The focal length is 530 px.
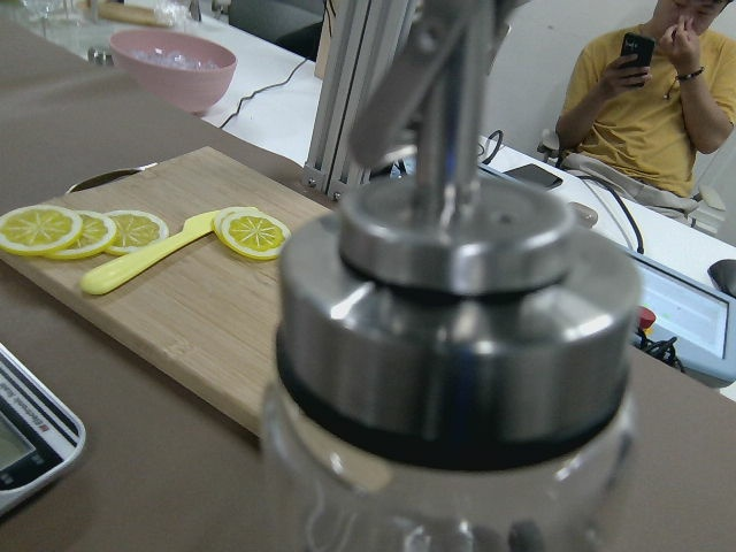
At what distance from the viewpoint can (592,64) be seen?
1.668 m

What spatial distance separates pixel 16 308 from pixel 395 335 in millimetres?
278

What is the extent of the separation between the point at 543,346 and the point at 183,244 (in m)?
0.289

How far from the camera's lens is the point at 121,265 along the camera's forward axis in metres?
0.369

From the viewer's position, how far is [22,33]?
2.370 feet

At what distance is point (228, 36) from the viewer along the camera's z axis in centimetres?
132.4

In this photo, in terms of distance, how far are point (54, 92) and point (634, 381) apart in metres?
0.673

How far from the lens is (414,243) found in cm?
21.8

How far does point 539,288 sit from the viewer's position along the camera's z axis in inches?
9.64

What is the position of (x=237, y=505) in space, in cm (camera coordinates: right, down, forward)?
(-7.0, 12.2, 28.1)

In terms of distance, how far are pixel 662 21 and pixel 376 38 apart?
1452 millimetres

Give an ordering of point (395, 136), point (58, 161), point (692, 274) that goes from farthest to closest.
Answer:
1. point (692, 274)
2. point (58, 161)
3. point (395, 136)

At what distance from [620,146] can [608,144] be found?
3.4 centimetres

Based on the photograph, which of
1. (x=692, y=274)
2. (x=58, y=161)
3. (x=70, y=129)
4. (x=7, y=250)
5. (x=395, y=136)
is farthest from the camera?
(x=692, y=274)

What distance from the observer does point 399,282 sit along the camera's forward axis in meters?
0.223

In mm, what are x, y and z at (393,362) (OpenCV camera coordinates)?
(10, 35, 209)

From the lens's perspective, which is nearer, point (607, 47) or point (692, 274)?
point (692, 274)

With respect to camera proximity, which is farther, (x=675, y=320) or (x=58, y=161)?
(x=675, y=320)

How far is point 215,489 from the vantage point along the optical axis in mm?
285

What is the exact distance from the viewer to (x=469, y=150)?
0.702 feet

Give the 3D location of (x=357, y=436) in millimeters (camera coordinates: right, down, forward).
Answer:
(-5, 68, 223)

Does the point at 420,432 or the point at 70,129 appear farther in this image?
the point at 70,129

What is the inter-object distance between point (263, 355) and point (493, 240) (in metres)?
0.184
